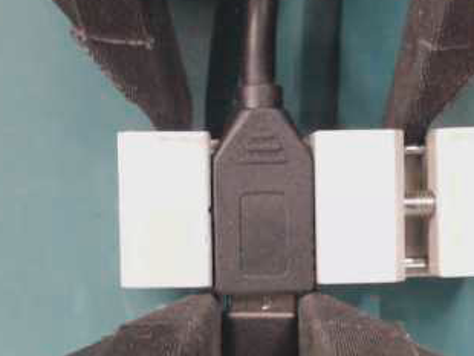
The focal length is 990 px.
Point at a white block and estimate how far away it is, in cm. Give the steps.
Location: (165, 165)
Opposite edges: (165, 132), (165, 286)
Size in pixels = 286 − 132 = 154 px
Real size ≈ 2.2 cm
Depth = focal length × real size ÷ size in pixels = 990 × 2.2 ÷ 154 = 14.1 cm
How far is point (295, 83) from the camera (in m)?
0.171
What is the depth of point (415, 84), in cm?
13.7
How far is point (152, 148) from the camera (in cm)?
13.9
